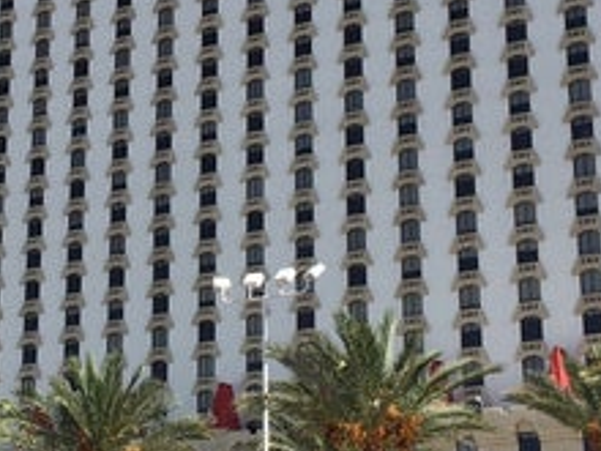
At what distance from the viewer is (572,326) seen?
71.3 meters

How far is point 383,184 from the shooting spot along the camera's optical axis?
76.7 metres

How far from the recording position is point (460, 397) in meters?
72.4

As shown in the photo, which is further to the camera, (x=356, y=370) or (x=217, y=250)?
(x=217, y=250)

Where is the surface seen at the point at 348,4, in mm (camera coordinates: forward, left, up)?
(80089, -2158, 10068)

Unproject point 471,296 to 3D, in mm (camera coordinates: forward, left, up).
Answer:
(73395, -7060, -2950)

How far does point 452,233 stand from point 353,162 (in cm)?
589

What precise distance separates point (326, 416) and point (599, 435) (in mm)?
7800

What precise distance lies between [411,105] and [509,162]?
5372 millimetres

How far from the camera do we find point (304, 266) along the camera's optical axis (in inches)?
3029

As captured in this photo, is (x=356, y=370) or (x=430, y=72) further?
(x=430, y=72)

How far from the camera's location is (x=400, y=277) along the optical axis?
2951 inches

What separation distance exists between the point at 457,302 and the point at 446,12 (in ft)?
43.3

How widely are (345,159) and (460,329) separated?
964 cm

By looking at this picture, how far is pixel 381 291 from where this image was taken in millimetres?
75215

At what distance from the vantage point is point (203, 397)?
77.6 m

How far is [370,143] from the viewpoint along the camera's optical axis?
77.5 metres

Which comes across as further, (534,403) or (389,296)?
(389,296)

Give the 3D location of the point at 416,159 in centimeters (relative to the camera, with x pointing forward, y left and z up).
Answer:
(7620, -499, 283)

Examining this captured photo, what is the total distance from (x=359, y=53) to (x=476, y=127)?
699 centimetres

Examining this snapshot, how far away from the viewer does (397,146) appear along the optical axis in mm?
76714
